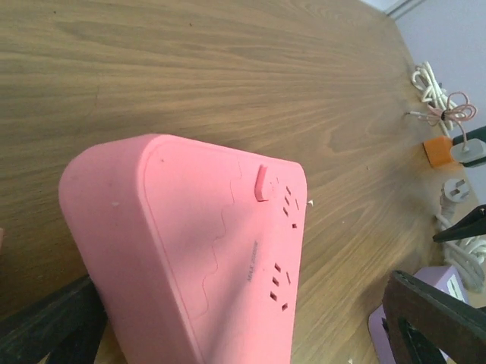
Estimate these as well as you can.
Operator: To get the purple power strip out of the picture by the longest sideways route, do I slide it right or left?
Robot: left
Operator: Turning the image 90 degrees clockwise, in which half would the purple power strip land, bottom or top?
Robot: bottom
